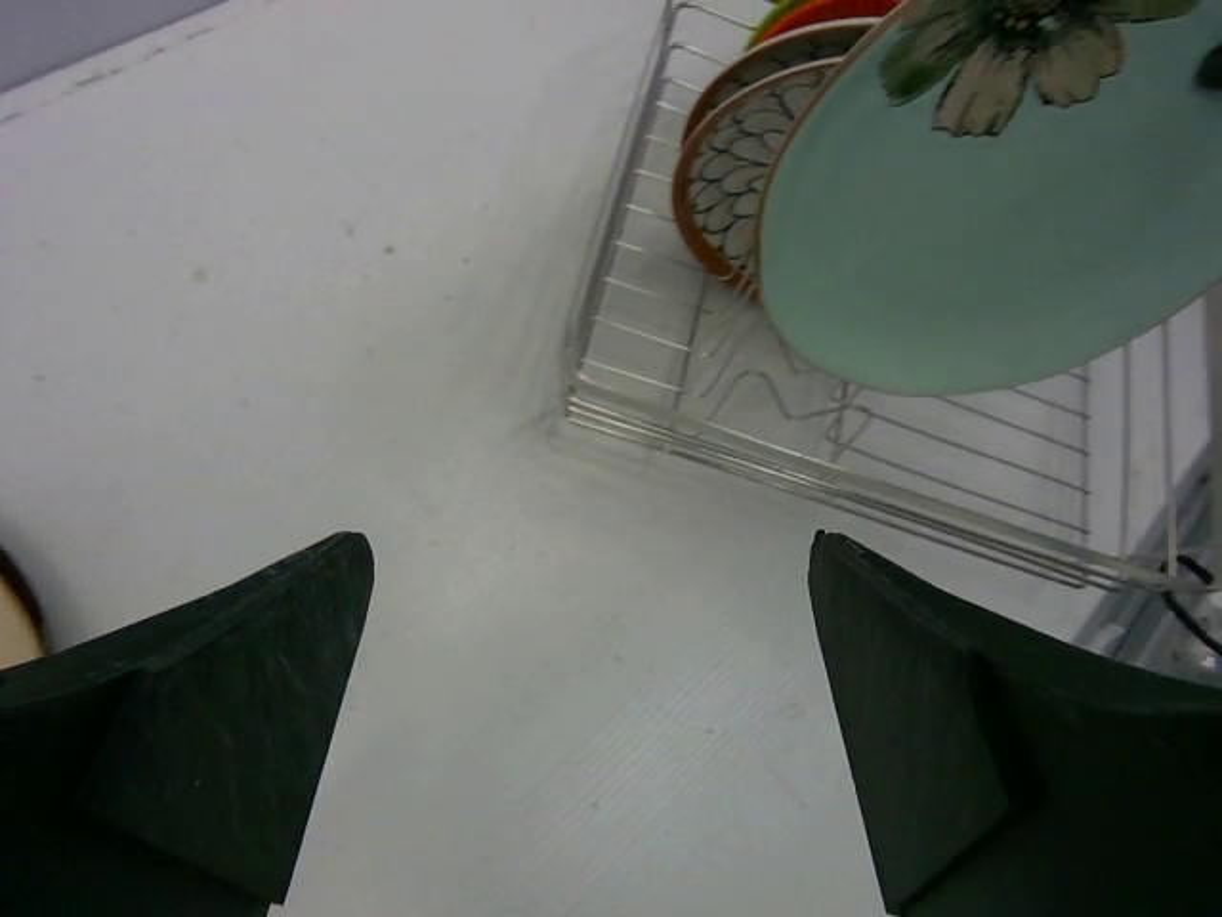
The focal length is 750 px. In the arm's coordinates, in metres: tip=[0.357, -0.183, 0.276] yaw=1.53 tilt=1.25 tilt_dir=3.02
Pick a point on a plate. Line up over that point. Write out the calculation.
Plate: pixel (728, 157)
Spot straight below the gripper: (480, 672)
Gap right in the image: about 0.108 m
Gap up in the image: about 0.263 m
Image right, in the arm's axes = (cos(yaw), sin(yaw)) = (cos(1.53), sin(1.53)) = (0.041, 0.999)
Image up, in the arm's axes = (-sin(yaw), cos(yaw)) = (-0.999, 0.041)
Move = gap right * image right + gap up * image up = 0.108 * (0.041, 0.999) + 0.263 * (-0.999, 0.041) = (-0.258, 0.119) m
New position = tip + move = (0.357, -0.183) + (-0.258, 0.119) = (0.099, -0.064) m
Distance to move = sqrt((-0.258)^2 + 0.119^2) = 0.284 m
Lined up before the move (within 0.02 m)? 0.284 >= 0.02, so no
